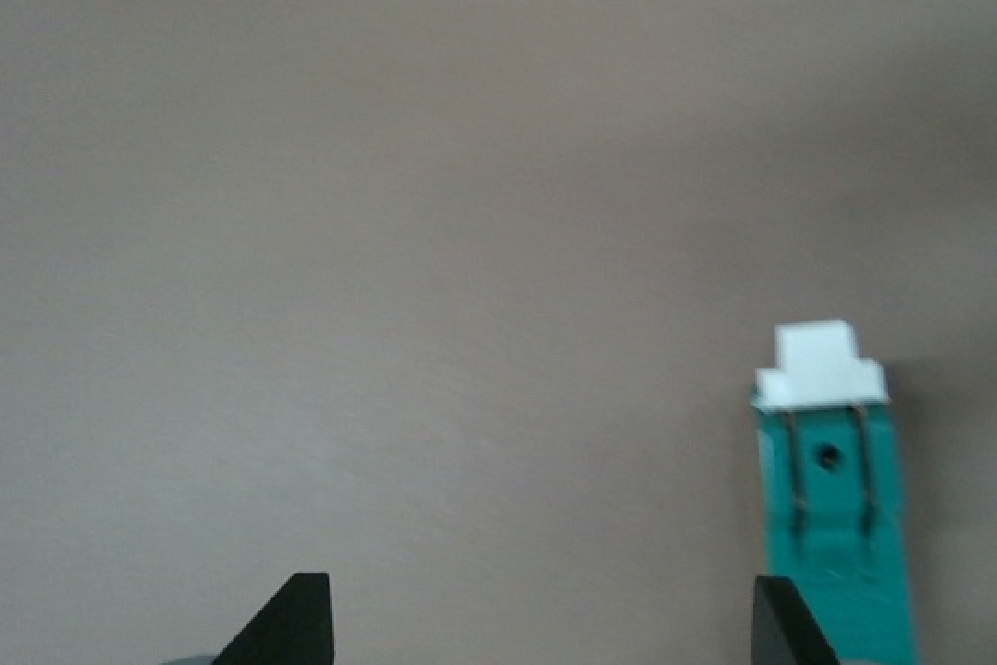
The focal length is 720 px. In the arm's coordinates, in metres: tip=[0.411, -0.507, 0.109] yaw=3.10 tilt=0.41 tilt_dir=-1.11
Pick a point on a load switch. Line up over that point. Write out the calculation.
Load switch: at (831, 514)
Spot straight below the gripper: (626, 586)
Error right in the picture ≈ 0.074 m
Error up in the picture ≈ 0.024 m
Picture right, in the arm's axes = (cos(yaw), sin(yaw)) = (cos(3.10), sin(3.10)) = (-0.999, 0.042)
Picture up, in the arm's axes = (-sin(yaw), cos(yaw)) = (-0.042, -0.999)
Move = error right * picture right + error up * picture up = 0.074 * (-0.999, 0.042) + 0.024 * (-0.042, -0.999) = (-0.075, -0.021) m
New position = tip + move = (0.411, -0.507) + (-0.075, -0.021) = (0.336, -0.528) m
Distance to move = sqrt((-0.075)^2 + (-0.021)^2) = 0.078 m
Lined up before the move (within 0.02 m)? 0.078 >= 0.02, so no
